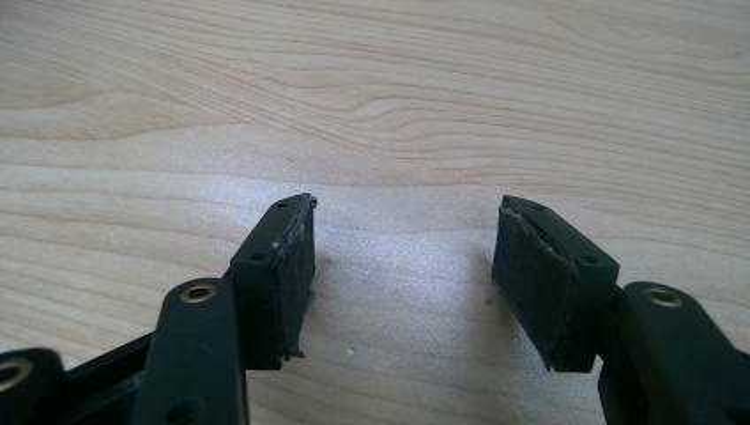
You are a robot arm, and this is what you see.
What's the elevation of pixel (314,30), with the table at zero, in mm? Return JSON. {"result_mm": 0}
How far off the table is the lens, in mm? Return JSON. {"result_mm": 103}
